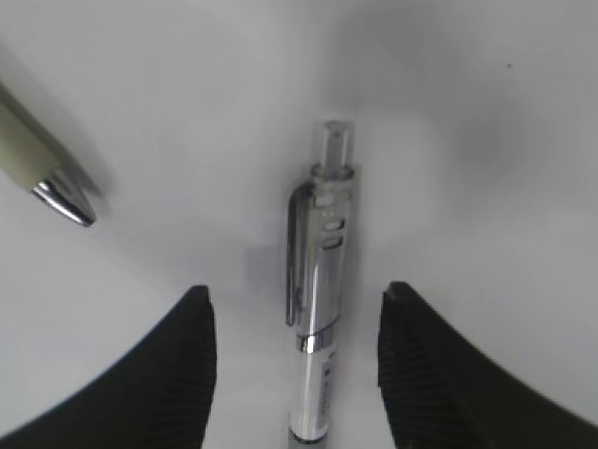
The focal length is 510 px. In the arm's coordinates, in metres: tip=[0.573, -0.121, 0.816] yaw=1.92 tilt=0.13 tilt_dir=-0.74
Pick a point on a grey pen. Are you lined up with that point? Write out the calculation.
Grey pen: pixel (317, 273)
Going straight down, the gripper lands at: (299, 260)
Error right in the picture ≈ 0.005 m
Error up in the picture ≈ -0.003 m
Picture right, in the arm's axes = (cos(yaw), sin(yaw)) = (cos(1.92), sin(1.92)) = (-0.342, 0.940)
Picture up, in the arm's axes = (-sin(yaw), cos(yaw)) = (-0.940, -0.342)
Move = error right × picture right + error up × picture up = 0.005 × (-0.342, 0.940) + (-0.003) × (-0.940, -0.342) = (0.001, 0.006) m
New position = tip + move = (0.573, -0.121) + (0.001, 0.006) = (0.574, -0.115) m
Distance to move = √(0.001² + 0.006²) = 0.006 m
Lined up (within 0.02 m)? 0.006 < 0.02, so yes
